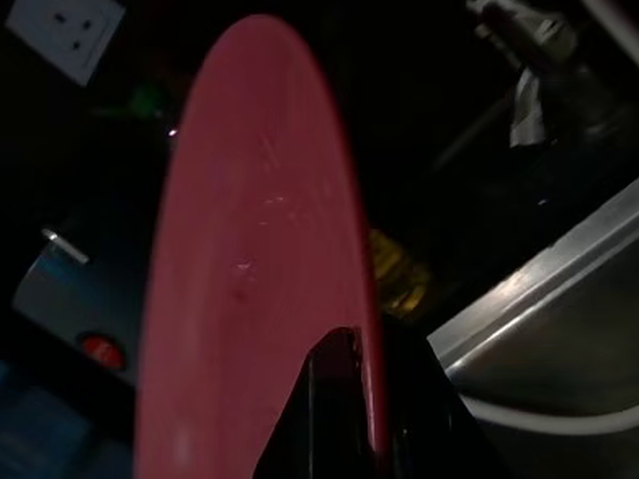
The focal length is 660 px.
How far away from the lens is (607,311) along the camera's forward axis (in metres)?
0.411

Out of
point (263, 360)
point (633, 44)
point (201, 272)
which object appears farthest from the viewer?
point (633, 44)

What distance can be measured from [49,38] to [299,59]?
1.629 ft

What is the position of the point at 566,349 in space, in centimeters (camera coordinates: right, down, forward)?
(16.2, 7.2, 43.1)

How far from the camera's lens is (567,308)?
0.417 m

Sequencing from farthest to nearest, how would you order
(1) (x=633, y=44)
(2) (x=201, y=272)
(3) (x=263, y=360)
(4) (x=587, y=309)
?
(4) (x=587, y=309) → (1) (x=633, y=44) → (2) (x=201, y=272) → (3) (x=263, y=360)

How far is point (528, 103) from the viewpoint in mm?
393

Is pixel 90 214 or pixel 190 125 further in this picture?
pixel 90 214

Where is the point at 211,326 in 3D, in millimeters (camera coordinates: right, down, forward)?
(-36, 28, 215)

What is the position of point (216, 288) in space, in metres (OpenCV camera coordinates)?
(-0.033, 0.016, 0.211)

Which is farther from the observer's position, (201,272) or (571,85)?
(571,85)

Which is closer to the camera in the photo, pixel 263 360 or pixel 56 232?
pixel 263 360

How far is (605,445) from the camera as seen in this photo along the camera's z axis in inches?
17.39

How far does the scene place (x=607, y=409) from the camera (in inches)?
17.42

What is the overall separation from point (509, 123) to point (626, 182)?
4.47 inches

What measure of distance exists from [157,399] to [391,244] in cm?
29.0

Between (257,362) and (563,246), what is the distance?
293 millimetres

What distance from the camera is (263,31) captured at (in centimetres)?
14.3

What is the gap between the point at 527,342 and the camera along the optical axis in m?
0.436

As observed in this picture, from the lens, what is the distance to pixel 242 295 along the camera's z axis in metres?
0.192

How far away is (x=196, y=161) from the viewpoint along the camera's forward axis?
0.209 m

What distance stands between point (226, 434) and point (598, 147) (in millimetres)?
332
